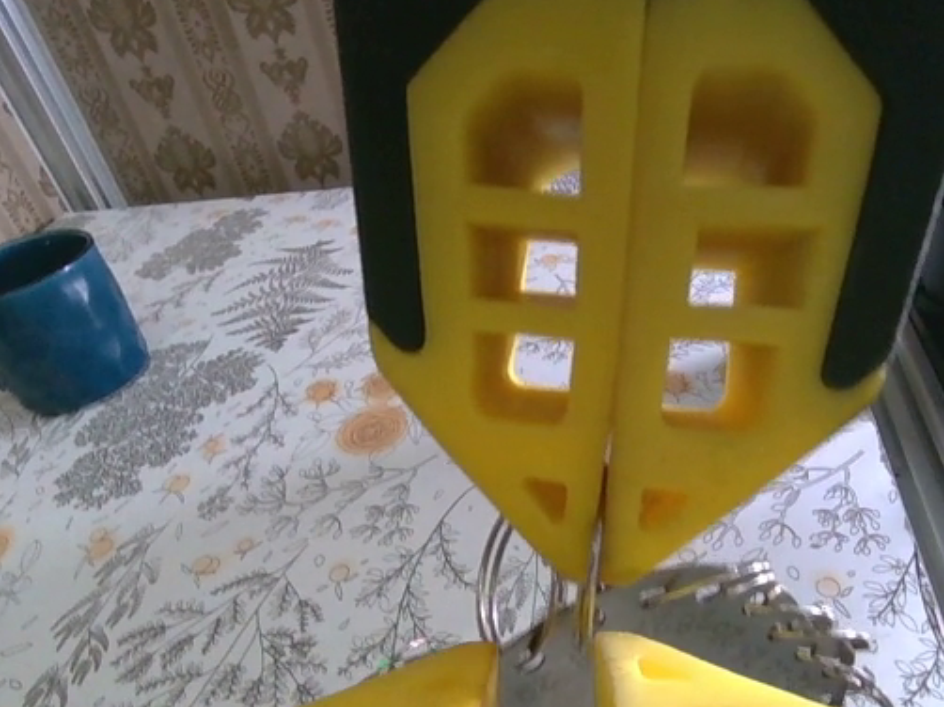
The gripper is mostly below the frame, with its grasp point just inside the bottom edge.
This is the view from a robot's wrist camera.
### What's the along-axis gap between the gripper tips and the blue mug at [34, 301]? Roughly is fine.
Around 32 cm forward.

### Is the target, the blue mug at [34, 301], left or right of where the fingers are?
I'm going with left.

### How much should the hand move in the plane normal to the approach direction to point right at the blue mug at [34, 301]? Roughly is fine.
The gripper should go 28 cm left and 5 cm down.

